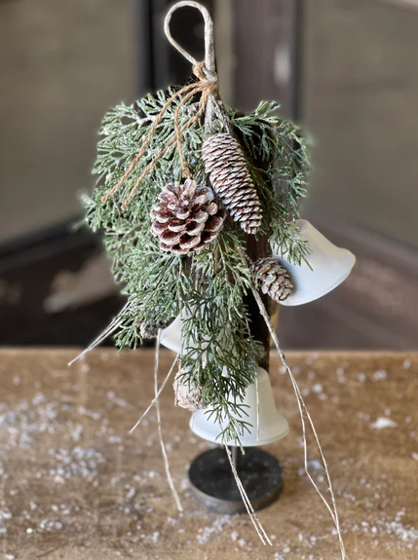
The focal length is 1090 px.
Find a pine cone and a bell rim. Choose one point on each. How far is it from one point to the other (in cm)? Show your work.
Pine cone: at (232, 180), depth ≈ 75.2 cm
Bell rim: at (242, 441), depth ≈ 84.7 cm
Gap across the image ≈ 19.4 cm
Depth gap = 84.7 - 75.2 = 9.5 cm
Straight-line distance = sqrt(gap across the image^2 + depth gap^2) = sqrt(19.4^2 + 9.5^2) = 21.6 cm
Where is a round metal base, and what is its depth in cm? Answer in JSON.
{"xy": [224, 482], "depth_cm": 92.1}
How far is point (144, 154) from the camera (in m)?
0.80
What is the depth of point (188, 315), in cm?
81.5
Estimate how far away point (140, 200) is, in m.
0.80
